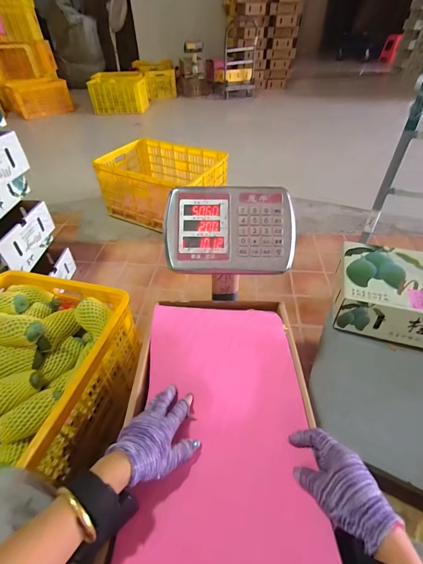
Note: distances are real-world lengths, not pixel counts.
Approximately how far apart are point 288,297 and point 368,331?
0.349 meters

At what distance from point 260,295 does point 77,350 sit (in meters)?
0.668

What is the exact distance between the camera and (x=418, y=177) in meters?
1.528

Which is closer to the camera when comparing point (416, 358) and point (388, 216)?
point (416, 358)

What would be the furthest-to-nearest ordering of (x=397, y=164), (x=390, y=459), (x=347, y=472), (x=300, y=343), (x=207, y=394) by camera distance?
(x=300, y=343), (x=397, y=164), (x=390, y=459), (x=207, y=394), (x=347, y=472)

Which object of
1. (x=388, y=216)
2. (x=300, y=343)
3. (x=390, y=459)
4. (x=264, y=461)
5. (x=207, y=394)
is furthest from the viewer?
(x=388, y=216)

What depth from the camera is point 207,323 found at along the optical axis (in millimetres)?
526

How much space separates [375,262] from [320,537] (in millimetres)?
710

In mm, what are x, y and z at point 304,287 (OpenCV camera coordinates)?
(386, 22, 1145)

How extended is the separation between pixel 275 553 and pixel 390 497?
0.575 metres

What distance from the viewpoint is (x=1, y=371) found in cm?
62.1

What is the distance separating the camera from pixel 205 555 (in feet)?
1.004

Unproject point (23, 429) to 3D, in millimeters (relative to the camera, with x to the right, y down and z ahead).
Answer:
(-381, 300, 561)

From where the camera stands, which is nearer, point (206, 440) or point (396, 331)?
point (206, 440)

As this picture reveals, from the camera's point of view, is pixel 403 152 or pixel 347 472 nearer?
pixel 347 472

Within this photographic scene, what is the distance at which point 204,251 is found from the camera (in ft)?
1.695

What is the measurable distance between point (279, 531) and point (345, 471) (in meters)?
0.106

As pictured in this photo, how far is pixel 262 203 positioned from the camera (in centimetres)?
52.1

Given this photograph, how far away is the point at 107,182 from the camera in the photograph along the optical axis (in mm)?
1369

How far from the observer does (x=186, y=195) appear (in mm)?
530

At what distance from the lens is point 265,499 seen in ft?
1.107

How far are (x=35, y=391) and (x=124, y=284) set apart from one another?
62.1 centimetres

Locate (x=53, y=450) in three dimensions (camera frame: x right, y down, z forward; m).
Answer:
(-0.308, 0.330, 0.541)
